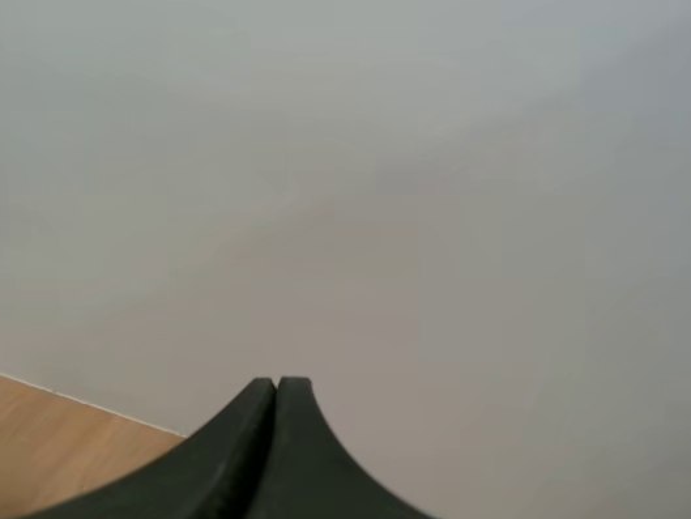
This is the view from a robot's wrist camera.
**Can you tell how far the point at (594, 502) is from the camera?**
40 cm.

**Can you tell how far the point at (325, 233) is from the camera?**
36 cm.

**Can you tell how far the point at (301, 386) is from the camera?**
12 cm.

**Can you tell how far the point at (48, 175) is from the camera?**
40 cm.

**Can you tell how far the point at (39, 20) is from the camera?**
35 cm.

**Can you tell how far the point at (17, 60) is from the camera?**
37 cm.

